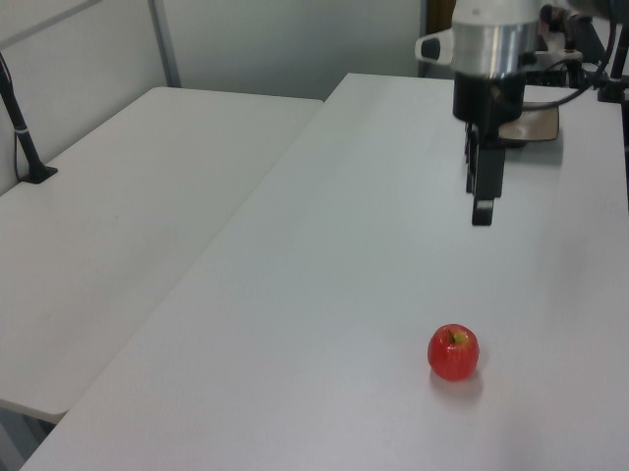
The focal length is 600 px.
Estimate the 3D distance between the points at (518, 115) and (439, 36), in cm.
12.1
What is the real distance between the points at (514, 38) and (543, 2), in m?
0.060
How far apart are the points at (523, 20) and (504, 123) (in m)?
0.106
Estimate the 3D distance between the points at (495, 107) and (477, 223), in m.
0.131
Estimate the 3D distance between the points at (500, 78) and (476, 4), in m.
0.080
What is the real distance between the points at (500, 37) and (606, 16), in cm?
9.5
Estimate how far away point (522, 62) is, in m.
0.611
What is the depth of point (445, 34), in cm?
63.9
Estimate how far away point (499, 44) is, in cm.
59.7
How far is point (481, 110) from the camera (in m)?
0.638
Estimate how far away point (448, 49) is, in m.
0.638
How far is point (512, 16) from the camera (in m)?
0.586
